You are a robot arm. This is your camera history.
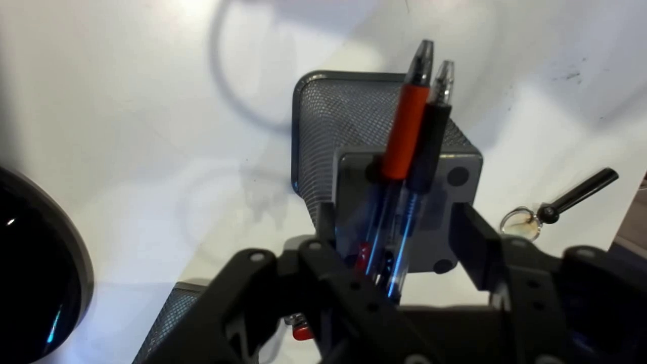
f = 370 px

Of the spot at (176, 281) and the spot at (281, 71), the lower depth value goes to the spot at (281, 71).
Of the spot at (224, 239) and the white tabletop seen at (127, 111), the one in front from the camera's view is the white tabletop seen at (127, 111).
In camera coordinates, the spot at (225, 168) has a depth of 27 cm.
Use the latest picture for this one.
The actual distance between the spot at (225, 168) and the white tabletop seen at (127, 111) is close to 7 cm.
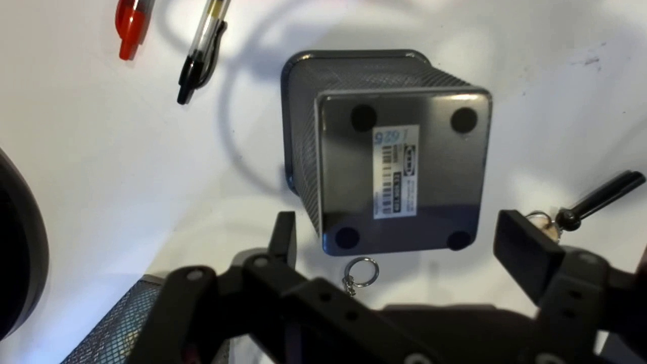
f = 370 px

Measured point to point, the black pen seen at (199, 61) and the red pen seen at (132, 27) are 4 cm apart.
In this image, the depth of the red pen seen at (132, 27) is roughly 21 cm.
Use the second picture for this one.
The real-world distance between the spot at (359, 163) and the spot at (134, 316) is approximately 20 cm.
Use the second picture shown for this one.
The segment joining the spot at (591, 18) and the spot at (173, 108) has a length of 28 cm.
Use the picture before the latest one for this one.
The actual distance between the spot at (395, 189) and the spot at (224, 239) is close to 18 cm.
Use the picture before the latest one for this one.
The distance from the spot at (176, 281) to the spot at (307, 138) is 18 cm.
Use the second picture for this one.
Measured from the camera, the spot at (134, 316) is 25 cm away.
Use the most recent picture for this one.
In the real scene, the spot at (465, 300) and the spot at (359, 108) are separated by 24 cm, point to point.
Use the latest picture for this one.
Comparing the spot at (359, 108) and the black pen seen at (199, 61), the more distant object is the black pen seen at (199, 61).
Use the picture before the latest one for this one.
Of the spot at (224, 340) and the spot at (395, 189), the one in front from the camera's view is the spot at (224, 340).
